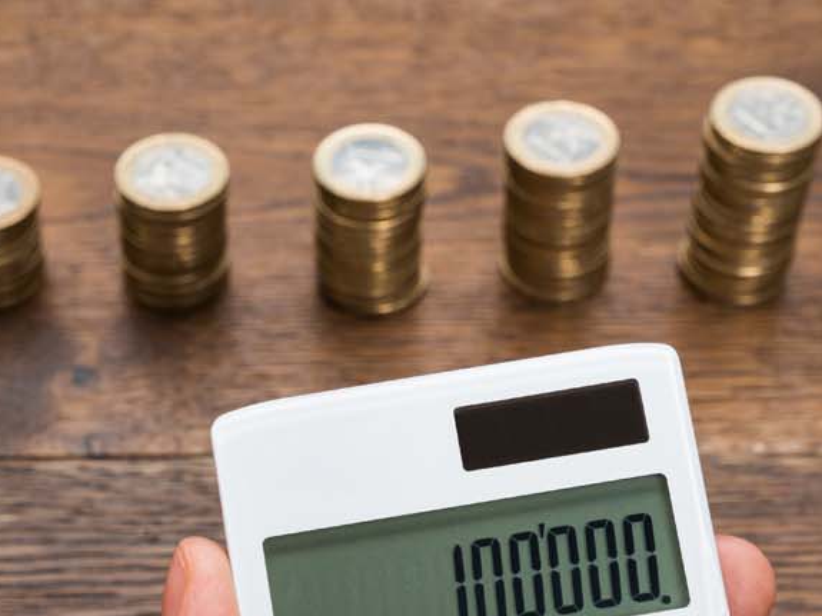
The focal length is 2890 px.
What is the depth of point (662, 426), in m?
0.435
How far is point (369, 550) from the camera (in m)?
0.436
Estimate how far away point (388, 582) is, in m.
0.435
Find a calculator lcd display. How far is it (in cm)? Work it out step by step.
Location: (473, 570)
Edge pixels: (272, 606), (675, 539)
Span in pixels = √((675 - 272)² + (606 - 539)²) = 409 px
Real span ≈ 6.1 cm
Distance from the camera = focal length · real span / span in pixels = 2890 · 6.1 / 409 = 43.1 cm
